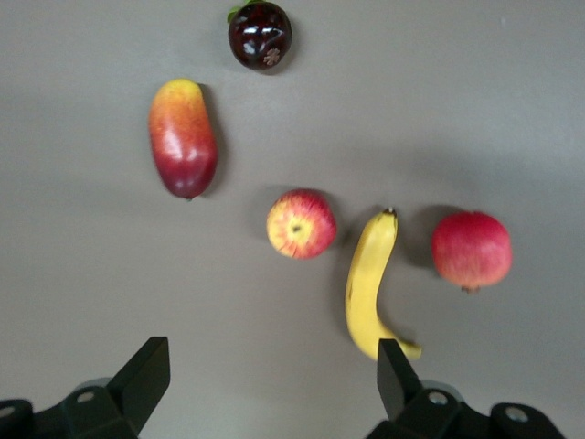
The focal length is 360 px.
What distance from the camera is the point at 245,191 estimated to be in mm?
414

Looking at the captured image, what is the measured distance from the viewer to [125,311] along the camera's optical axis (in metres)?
0.473

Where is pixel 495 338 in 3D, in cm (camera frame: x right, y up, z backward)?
(24.7, -14.2, -43.3)

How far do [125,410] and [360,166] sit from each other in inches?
13.02

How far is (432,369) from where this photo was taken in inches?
17.80

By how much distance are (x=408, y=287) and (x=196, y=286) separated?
0.263m

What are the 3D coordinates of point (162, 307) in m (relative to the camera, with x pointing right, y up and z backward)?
(-0.176, -0.111, -0.466)

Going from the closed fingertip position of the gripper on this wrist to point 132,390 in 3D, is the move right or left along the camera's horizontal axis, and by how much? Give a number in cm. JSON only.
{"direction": "left", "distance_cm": 4.5}

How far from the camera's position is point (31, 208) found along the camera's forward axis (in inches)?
17.43

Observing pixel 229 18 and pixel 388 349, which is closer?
pixel 388 349

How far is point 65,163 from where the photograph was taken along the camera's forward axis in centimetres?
42.3

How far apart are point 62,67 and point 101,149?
0.313ft

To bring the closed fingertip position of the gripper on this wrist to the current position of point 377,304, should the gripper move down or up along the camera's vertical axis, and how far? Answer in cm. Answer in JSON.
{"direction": "down", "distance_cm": 3.7}

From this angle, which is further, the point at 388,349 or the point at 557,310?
the point at 557,310

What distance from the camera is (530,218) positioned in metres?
0.391

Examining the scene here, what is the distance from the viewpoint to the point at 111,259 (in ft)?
1.487

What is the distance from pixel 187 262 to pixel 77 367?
0.246 meters

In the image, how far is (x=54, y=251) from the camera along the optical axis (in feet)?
1.500

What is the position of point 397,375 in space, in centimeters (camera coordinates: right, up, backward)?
(3.5, -5.2, -12.0)

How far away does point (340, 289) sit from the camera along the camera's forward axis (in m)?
0.436

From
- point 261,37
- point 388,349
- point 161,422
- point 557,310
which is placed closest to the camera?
point 388,349

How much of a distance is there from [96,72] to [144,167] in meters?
0.114

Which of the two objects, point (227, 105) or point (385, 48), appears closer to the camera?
point (385, 48)

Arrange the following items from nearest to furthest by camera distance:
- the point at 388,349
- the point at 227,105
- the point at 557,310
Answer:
the point at 388,349 → the point at 227,105 → the point at 557,310

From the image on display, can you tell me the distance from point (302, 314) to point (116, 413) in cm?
36.7

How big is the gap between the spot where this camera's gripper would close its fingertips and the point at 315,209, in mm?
203

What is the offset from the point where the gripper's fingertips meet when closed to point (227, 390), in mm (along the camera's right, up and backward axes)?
(-85, -172, -328)
